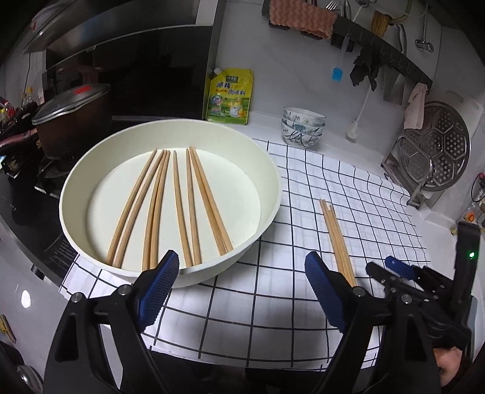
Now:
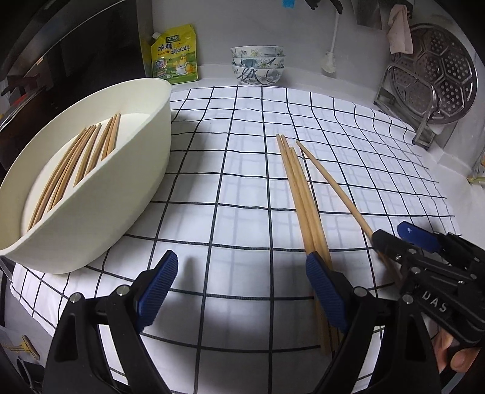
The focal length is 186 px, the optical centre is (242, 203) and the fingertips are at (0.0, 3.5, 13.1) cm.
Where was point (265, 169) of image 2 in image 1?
[316, 225]
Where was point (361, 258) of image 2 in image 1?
[365, 283]
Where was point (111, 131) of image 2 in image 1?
[196, 165]
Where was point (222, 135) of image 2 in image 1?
[284, 193]
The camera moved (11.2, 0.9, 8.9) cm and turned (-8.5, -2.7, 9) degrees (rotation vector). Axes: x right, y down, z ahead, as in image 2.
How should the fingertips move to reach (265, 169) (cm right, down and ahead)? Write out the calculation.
Match in image 1: (316, 225)
Lens distortion: too large to triangulate
Depth ≈ 19.7 cm
Right of the camera = (x − centre x) × depth / focal length = (265 − 242) × 19.7 / 186 = 2.4 cm
Down from the camera = (y − centre y) × depth / focal length = (169 − 203) × 19.7 / 186 = -3.6 cm
Offset = (right, down, depth) − fingertips = (2.4, -3.6, 19.7) − (0.0, 3.5, 13.1) = (2.4, -7.1, 6.6) cm
Would closing now pinch that exact spot? no
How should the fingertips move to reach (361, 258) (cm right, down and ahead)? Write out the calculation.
Match in image 1: (365, 283)
Lens distortion: too large to triangulate
Depth ≈ 13.7 cm
Right of the camera ≈ 10.7 cm
Down from the camera ≈ 4.9 cm
Offset = (right, down, depth) − fingertips = (10.7, 4.9, 13.7) − (0.0, 3.5, 13.1) = (10.7, 1.4, 0.6) cm
Would closing now pinch that exact spot? no
